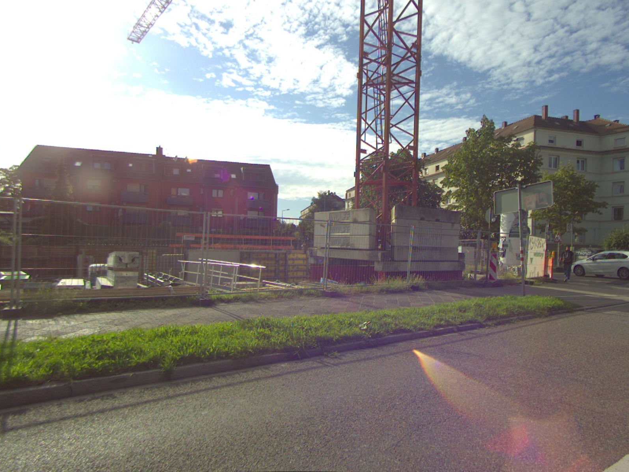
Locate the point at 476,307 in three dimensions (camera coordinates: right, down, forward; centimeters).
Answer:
(354, 151, 862)

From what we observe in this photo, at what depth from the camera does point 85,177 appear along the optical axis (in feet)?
164

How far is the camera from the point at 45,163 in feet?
165

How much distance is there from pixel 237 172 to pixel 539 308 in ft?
179

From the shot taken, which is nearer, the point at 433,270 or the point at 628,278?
the point at 433,270

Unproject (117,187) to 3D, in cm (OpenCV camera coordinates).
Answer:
(-2711, -641, 5218)

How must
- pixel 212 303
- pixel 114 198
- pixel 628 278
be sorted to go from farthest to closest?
pixel 114 198 > pixel 628 278 > pixel 212 303

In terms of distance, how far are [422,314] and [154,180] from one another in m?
52.9

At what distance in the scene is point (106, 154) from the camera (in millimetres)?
51815

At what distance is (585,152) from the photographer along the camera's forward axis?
52.0 meters

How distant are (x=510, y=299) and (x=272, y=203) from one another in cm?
5516

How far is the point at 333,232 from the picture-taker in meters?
16.9

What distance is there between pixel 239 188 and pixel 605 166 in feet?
163

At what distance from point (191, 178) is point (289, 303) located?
50741 mm

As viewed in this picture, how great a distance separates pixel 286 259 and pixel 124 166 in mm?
42959

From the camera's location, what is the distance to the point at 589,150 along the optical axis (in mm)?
51807

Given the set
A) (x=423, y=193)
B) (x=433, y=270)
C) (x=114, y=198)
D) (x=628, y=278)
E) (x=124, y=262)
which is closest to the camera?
(x=124, y=262)

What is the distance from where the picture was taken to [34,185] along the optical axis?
157 ft

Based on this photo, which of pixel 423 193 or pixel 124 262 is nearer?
pixel 124 262

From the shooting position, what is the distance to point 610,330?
23.9ft

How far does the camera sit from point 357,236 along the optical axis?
51.3 feet

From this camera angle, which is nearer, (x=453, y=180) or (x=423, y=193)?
(x=453, y=180)

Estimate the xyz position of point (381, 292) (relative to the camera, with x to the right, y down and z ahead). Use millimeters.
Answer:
(1913, 1574, 11275)
